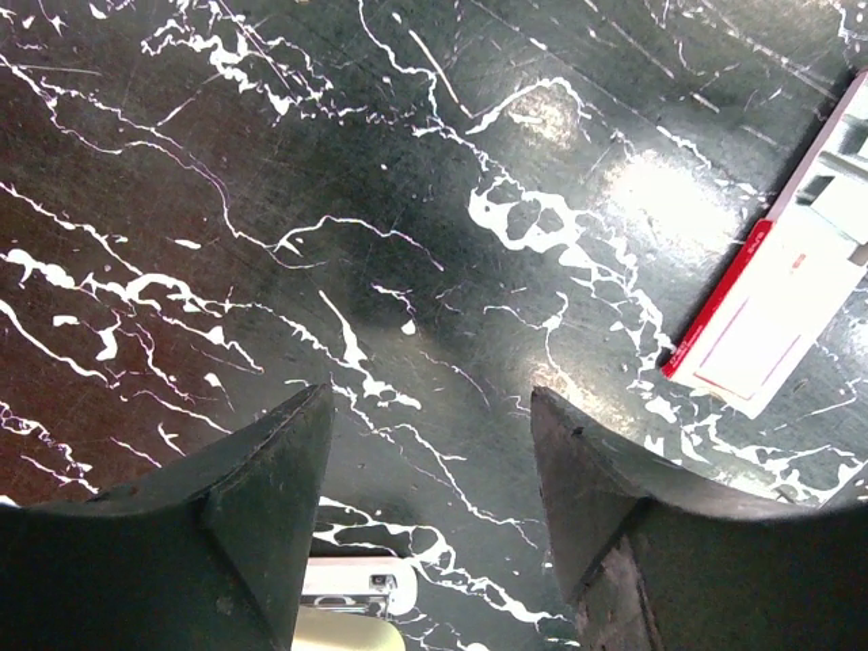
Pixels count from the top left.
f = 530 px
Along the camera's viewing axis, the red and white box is 18.8 cm out.
